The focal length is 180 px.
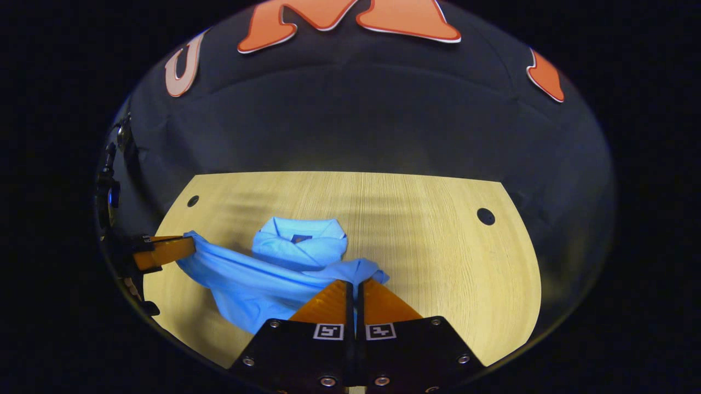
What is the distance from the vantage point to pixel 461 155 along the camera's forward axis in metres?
0.343

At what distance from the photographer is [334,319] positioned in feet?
0.248

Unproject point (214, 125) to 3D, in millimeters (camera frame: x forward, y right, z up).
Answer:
(292, -337, 213)

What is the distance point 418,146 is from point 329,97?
0.217m

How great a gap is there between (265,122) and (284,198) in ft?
0.691

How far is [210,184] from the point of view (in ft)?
1.547

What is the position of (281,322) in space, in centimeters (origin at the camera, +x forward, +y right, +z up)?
(6.3, -3.6, -7.0)

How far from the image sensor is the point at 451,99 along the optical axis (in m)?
0.223

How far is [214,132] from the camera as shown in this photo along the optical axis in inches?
12.23

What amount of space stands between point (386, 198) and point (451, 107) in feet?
0.873

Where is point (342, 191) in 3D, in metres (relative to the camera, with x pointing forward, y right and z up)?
(0.420, -0.022, 0.028)

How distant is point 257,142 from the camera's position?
35.3 centimetres

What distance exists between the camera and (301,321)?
0.072 metres

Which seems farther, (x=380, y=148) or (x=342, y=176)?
(x=342, y=176)

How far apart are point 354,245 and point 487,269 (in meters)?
0.275

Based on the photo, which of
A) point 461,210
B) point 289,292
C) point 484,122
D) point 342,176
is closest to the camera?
point 289,292

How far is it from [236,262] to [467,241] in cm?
40.2

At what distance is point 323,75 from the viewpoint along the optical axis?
21.3 centimetres

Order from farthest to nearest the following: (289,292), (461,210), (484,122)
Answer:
(461,210) > (484,122) > (289,292)

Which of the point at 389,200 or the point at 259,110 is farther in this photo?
the point at 389,200

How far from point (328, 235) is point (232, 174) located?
45.3 cm

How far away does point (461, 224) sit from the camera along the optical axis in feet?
1.066
